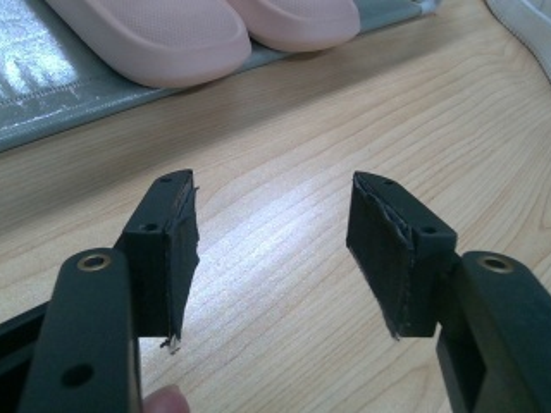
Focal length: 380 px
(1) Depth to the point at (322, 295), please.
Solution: 18.1 centimetres
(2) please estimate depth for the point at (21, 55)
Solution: 20.5 centimetres
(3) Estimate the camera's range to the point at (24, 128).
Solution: 17.8 centimetres
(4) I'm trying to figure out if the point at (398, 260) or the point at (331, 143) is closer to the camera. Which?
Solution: the point at (398, 260)
